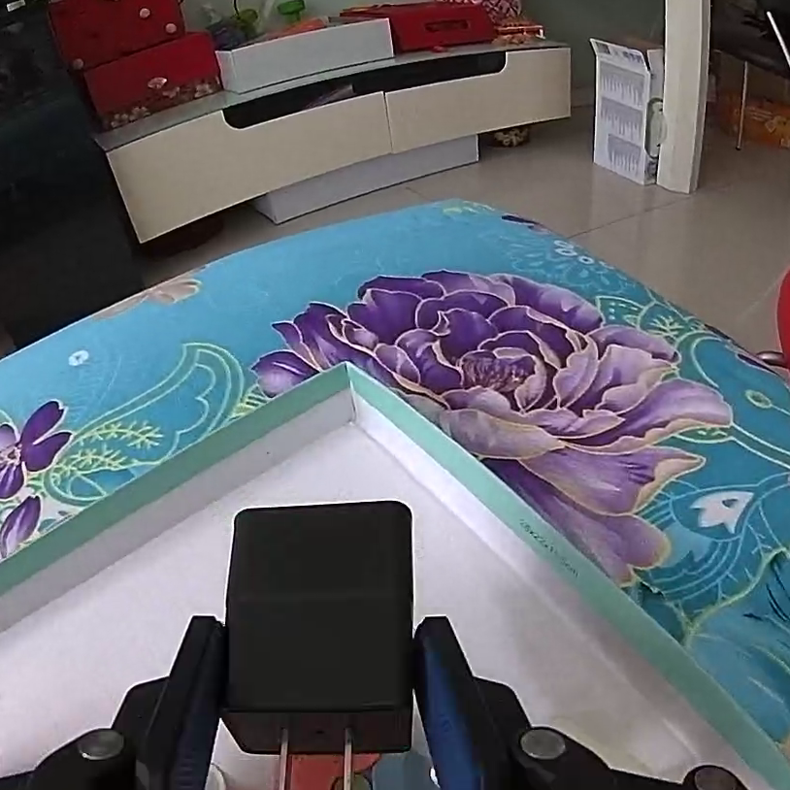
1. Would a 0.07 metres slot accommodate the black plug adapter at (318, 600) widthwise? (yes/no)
Yes.
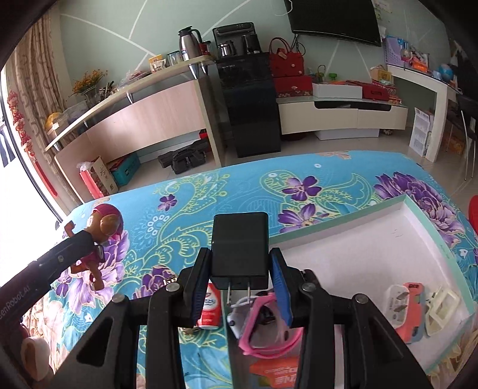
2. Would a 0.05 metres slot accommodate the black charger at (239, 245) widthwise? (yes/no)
Yes.
